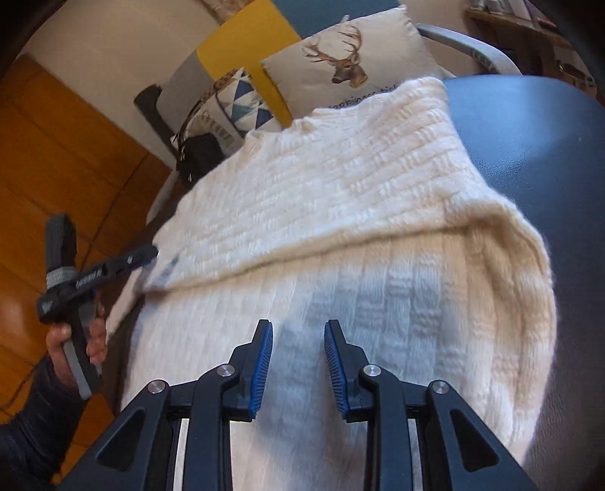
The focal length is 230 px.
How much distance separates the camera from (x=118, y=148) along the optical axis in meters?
1.015

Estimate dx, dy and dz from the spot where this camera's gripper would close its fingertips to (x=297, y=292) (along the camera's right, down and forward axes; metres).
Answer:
(-0.001, -0.019, 0.010)

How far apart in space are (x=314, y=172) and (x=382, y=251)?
0.347 feet

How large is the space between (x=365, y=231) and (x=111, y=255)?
1.341 metres

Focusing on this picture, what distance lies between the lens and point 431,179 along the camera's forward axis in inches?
4.65

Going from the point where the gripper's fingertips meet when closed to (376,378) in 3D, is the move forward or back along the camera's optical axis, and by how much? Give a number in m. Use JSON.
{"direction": "back", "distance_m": 0.059}

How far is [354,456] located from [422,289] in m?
0.084

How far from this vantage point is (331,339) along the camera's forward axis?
0.095m

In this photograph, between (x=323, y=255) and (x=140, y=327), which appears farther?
(x=140, y=327)

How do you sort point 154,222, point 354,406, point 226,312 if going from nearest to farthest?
point 354,406, point 226,312, point 154,222

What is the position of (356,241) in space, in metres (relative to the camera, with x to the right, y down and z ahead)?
(0.034, -0.013, 0.130)

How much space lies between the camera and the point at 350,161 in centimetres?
17.1

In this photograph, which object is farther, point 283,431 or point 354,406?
point 283,431

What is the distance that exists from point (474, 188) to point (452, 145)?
0.134 ft

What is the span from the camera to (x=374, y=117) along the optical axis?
0.178 meters

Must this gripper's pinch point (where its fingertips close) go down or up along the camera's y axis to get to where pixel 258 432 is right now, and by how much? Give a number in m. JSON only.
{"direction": "down", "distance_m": 0.060}

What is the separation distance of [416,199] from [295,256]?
85 mm

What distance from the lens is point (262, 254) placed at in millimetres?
175

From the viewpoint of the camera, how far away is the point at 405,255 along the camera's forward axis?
10.9cm

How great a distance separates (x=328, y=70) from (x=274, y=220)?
0.568m

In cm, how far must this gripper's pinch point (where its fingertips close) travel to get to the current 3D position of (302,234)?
6.5

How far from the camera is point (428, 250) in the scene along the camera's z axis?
103 millimetres

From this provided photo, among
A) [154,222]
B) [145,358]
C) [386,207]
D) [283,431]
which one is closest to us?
[283,431]

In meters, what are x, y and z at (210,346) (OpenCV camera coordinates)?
(-0.066, 0.063, 0.162)

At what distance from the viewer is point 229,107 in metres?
0.619

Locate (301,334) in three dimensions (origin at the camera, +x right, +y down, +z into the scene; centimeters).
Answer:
(0.2, 3.9, 12.5)

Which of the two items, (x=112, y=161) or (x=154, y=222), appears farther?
(x=112, y=161)
